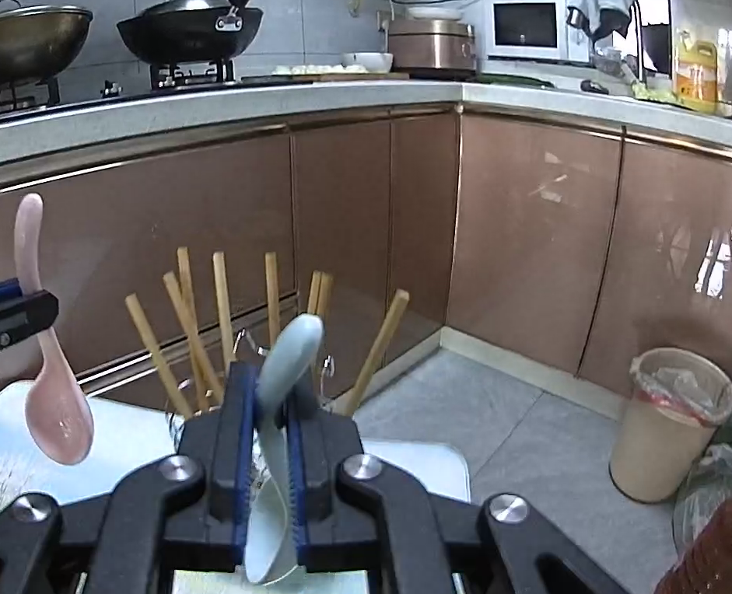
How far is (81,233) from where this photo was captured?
0.54 meters

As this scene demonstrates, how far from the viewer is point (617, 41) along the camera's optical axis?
118.0cm

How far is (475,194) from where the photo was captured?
1.23 meters

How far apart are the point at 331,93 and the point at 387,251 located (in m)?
0.40

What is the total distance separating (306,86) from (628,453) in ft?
3.29

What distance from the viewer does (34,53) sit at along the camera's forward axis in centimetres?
54.0

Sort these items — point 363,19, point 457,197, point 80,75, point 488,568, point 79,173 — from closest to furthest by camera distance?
point 488,568
point 79,173
point 80,75
point 457,197
point 363,19

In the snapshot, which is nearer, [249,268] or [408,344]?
[249,268]

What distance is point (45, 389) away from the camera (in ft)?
0.61

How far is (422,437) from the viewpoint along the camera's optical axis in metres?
1.13

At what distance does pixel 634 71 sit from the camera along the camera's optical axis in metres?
1.12

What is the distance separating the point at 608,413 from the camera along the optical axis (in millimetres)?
1154

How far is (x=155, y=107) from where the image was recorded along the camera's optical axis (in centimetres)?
55.6

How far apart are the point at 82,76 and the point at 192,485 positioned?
117.4cm

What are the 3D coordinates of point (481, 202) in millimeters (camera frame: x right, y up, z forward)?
(312, 241, 1225)

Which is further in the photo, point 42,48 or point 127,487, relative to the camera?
point 42,48

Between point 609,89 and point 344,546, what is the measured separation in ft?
5.20

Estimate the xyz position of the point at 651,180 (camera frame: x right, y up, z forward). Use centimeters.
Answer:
(64.9, 23.1, 90.5)

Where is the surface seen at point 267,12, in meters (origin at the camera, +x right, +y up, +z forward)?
(-0.265, 0.856, 1.232)

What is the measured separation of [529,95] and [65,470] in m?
1.15

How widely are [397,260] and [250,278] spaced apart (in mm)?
432

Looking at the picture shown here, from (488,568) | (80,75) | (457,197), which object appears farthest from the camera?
(457,197)

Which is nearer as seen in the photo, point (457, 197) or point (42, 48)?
point (42, 48)
